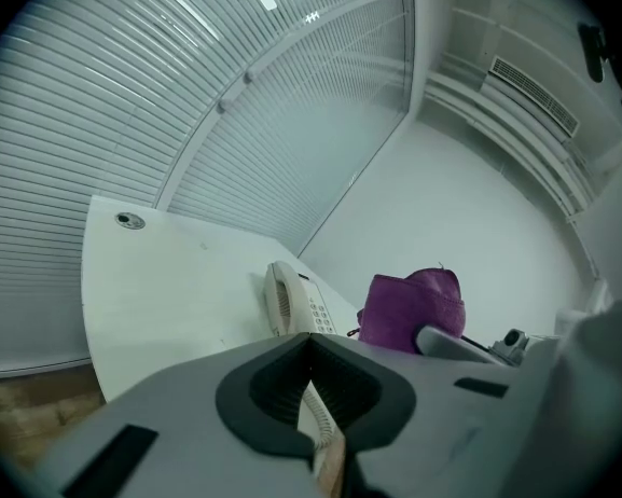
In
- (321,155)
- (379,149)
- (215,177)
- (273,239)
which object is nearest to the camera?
(215,177)

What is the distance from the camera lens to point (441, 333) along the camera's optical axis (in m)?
0.11

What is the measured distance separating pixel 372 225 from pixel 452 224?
2.332 ft

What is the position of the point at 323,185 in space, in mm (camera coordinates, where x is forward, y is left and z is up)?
(1021, -83, 411)

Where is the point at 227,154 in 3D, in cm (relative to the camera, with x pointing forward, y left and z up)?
(44.6, 26.2, 30.0)

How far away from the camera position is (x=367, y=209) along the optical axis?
1284 millimetres

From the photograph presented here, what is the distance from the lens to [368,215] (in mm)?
1281

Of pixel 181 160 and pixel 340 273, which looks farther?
pixel 340 273

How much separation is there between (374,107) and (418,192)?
2.495 ft

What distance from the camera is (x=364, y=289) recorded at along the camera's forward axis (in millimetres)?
1263

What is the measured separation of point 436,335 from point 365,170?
1465 mm

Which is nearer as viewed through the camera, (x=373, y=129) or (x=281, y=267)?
(x=281, y=267)

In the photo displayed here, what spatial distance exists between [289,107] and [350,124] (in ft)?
1.55

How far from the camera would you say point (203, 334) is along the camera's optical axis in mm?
191

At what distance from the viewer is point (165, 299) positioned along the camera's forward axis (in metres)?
0.19

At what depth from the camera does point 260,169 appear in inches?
22.99

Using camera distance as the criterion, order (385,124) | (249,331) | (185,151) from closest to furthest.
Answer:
(249,331) → (185,151) → (385,124)

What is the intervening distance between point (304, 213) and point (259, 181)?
0.48 metres

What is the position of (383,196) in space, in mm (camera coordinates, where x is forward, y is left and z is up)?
(1253, -595, 436)

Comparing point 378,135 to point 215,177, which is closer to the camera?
point 215,177

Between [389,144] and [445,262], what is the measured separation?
114.4 cm

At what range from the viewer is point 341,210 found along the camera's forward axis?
4.425ft

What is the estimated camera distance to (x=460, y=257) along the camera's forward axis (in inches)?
42.74
